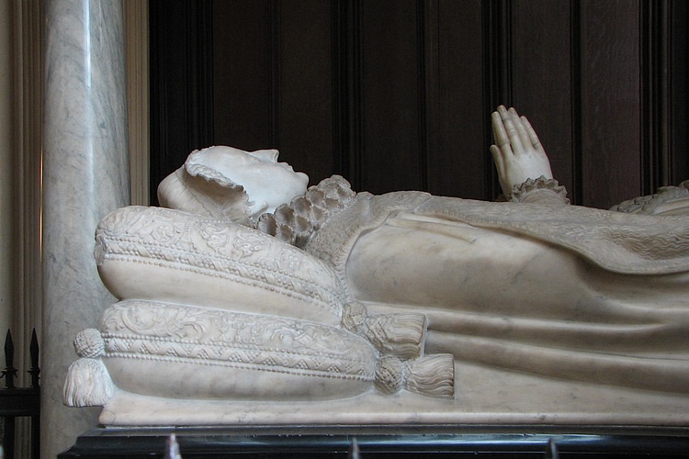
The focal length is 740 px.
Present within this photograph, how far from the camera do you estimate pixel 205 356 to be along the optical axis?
141 cm

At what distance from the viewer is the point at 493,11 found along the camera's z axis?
329 cm

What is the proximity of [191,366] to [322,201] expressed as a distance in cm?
56

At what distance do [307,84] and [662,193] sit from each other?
183cm

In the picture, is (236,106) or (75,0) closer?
(75,0)

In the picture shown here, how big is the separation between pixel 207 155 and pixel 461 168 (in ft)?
5.49

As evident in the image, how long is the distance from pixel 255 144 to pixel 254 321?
205cm

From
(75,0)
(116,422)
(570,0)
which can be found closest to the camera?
(116,422)

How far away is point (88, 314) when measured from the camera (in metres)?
1.85

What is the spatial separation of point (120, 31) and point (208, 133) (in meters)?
1.31

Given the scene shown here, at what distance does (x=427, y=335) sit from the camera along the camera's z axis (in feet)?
5.39

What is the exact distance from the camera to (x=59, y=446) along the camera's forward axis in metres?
1.79

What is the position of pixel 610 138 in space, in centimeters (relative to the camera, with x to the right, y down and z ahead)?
(114, -39, 318)

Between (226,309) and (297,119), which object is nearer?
(226,309)

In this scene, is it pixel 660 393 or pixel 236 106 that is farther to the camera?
pixel 236 106

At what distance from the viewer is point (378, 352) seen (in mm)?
1553

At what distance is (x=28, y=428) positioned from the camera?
2.67 m

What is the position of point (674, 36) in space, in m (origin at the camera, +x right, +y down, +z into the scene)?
(1.40, -0.82, 3.13)

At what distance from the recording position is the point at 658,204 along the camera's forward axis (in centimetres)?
196

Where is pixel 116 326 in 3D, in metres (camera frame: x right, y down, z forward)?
(-0.44, 0.19, 1.42)

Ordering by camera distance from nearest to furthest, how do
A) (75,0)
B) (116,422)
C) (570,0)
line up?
(116,422)
(75,0)
(570,0)

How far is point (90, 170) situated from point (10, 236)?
104cm

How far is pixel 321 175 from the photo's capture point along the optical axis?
11.1 ft
